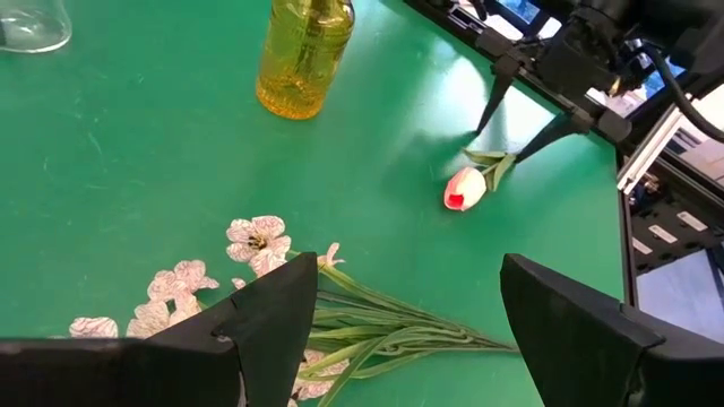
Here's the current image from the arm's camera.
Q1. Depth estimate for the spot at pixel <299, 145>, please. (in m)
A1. About 0.321 metres

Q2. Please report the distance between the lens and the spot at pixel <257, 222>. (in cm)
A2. About 18.6 centimetres

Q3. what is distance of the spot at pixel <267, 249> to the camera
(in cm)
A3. About 18.7 centimetres

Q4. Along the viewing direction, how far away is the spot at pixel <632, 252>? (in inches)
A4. About 16.9 inches

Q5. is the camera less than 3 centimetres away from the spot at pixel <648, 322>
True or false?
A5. False

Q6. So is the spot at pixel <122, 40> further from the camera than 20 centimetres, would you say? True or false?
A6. True

